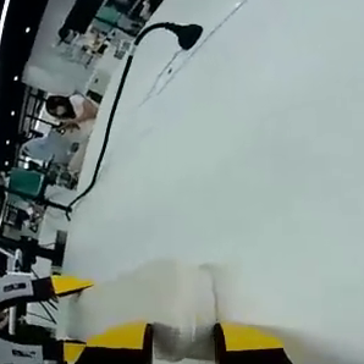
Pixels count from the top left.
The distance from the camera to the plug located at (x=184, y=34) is 28.6 cm.
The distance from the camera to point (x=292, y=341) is 8.6 cm.
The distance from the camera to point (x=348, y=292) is 7.6 cm.
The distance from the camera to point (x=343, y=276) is 8.0 cm.
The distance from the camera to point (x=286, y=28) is 15.5 cm.
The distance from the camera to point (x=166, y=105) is 30.0 cm.
